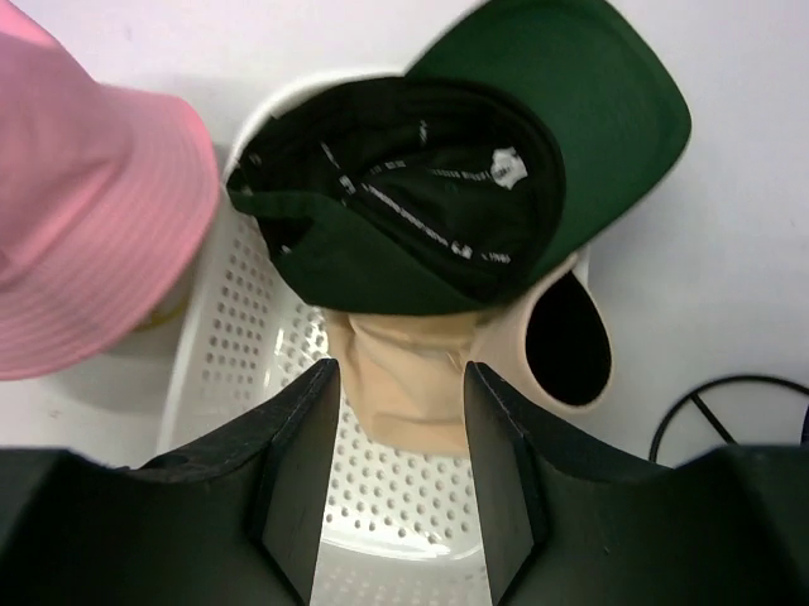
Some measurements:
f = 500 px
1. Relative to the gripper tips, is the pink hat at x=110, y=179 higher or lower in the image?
higher
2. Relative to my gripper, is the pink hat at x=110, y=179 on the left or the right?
left
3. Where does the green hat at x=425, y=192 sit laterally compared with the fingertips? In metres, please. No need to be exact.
0.02 to the right
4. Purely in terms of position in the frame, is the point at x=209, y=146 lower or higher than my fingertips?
higher
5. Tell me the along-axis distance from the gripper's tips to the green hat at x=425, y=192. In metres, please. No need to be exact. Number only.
0.18
